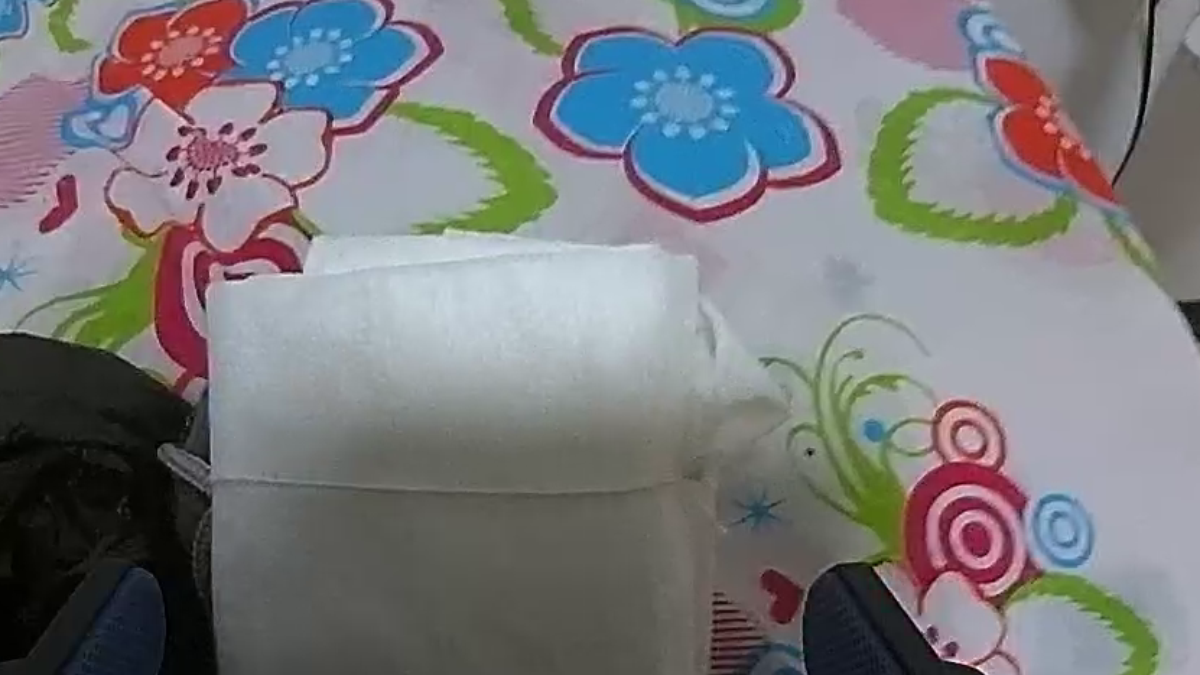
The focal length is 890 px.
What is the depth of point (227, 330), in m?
0.118
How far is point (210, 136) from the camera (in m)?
0.236
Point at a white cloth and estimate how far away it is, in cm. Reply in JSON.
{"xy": [459, 453], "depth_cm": 11.2}
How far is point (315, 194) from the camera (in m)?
0.219
